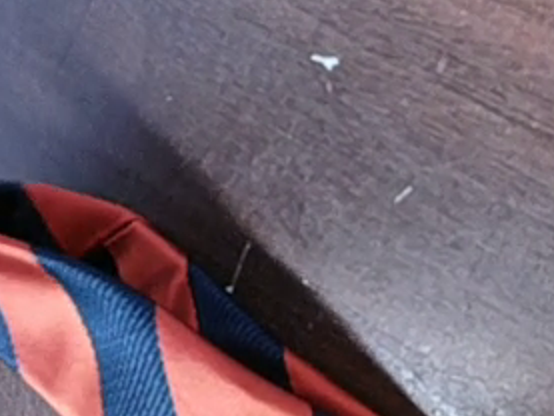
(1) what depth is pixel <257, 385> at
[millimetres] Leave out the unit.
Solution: 104
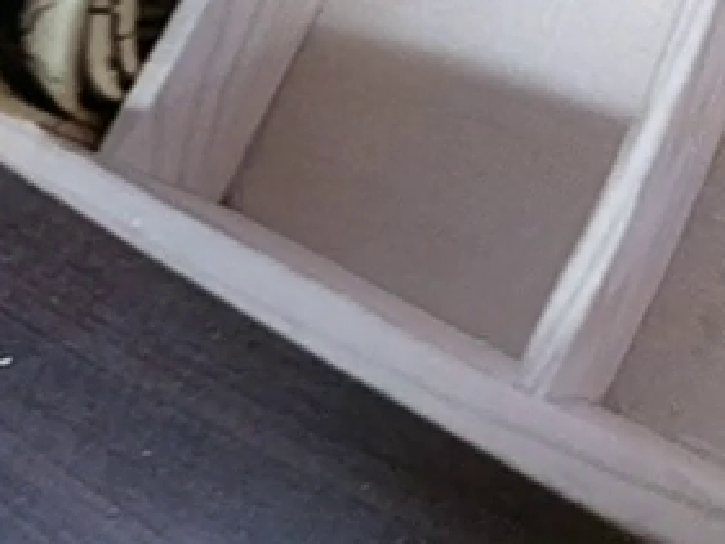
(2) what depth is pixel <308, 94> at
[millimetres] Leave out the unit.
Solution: 157
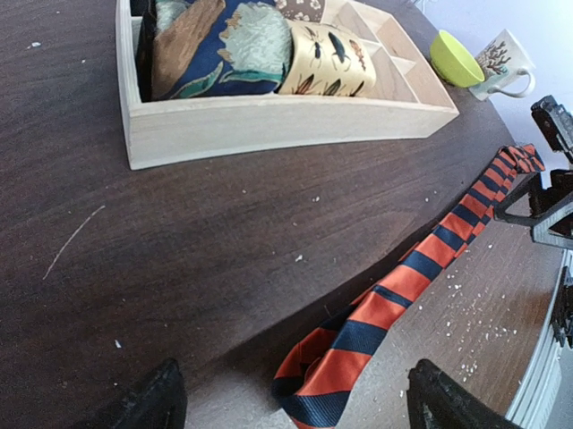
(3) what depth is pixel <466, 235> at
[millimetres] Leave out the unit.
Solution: 278
